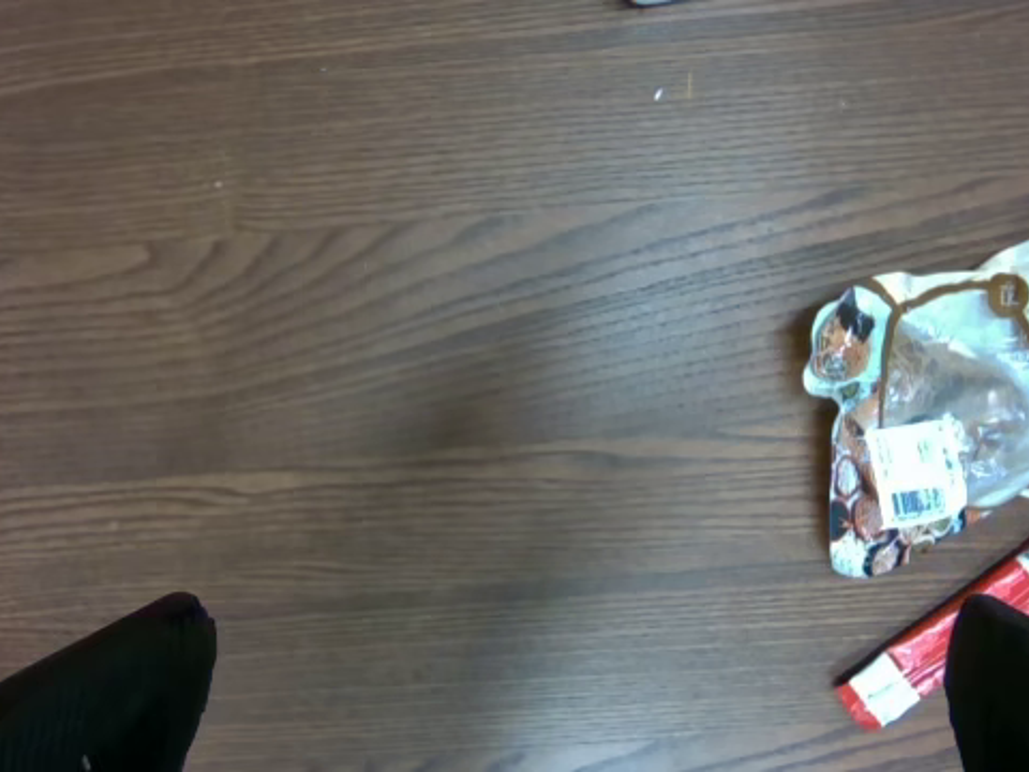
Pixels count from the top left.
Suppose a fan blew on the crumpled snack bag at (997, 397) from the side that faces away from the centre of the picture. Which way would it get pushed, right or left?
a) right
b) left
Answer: b
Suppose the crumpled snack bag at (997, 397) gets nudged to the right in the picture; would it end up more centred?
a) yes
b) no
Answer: b
